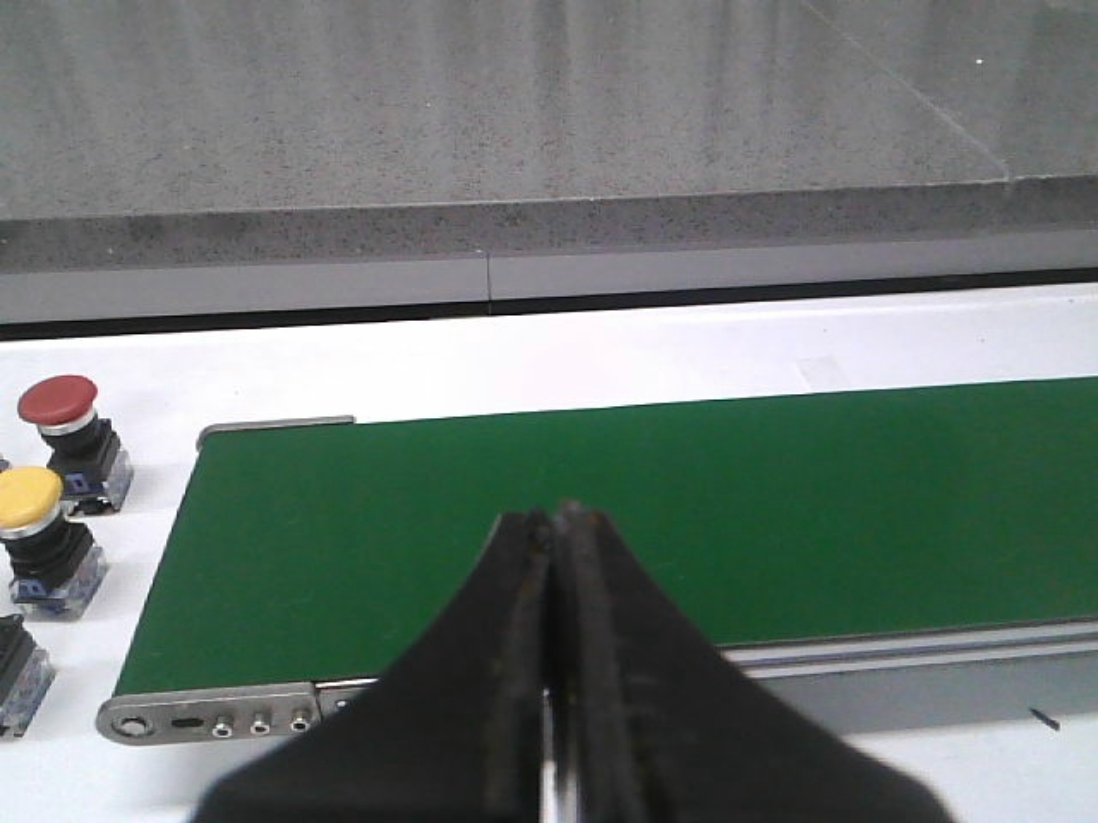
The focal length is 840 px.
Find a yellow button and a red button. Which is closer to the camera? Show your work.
Yellow button: at (31, 487), depth: about 39.6 cm
Red button: at (55, 402), depth: about 44.4 cm
Depths: 39.6 < 44.4
Answer: yellow button
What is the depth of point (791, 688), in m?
0.39
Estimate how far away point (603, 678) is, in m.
0.08
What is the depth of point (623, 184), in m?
0.60
